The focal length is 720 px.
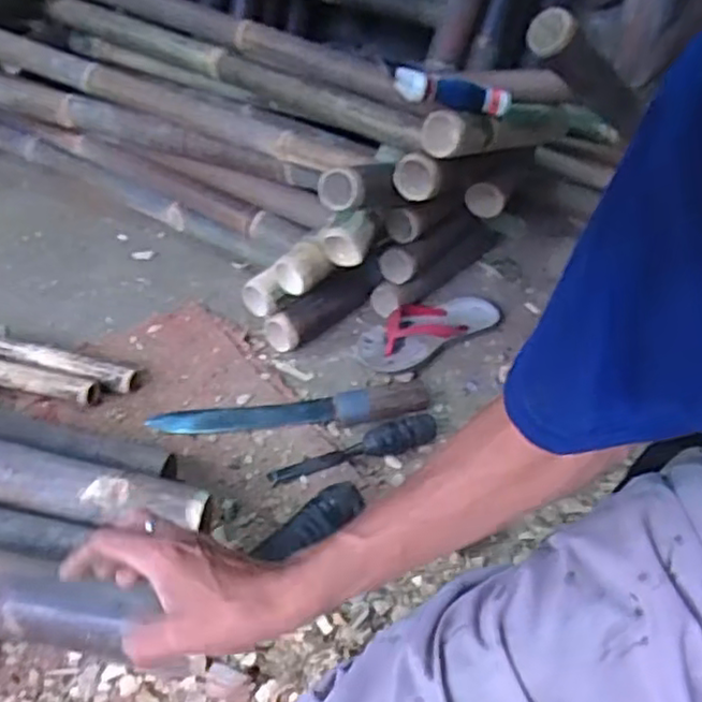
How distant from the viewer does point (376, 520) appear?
0.416m

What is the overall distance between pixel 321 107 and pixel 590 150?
43.9cm

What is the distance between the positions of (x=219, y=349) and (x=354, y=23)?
91.3 centimetres

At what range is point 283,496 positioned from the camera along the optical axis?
0.747m

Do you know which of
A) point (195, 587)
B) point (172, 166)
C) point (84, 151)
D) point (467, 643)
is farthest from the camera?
point (84, 151)

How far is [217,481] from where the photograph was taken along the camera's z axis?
757 mm

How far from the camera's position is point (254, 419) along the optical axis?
81.8 centimetres

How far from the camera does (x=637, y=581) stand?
1.470 ft

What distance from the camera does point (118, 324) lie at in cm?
95.1

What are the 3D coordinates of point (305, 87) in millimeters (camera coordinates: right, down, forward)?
(-60, -348, 950)

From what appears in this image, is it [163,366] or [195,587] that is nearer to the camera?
[195,587]

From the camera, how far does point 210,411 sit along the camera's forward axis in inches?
32.55

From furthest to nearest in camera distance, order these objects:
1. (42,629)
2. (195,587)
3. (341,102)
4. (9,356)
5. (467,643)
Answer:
(341,102) → (9,356) → (42,629) → (467,643) → (195,587)

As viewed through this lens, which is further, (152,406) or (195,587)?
(152,406)

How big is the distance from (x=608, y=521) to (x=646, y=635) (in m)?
0.074

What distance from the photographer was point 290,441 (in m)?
0.803

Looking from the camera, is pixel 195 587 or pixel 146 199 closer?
pixel 195 587

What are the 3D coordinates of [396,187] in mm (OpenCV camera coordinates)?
(51, -183, 804)

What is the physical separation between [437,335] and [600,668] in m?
0.545

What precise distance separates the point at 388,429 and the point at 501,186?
0.366m

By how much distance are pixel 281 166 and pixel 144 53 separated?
0.410 m

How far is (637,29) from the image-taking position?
3.889 ft

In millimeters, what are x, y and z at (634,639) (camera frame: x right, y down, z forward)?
(175, 178, 444)
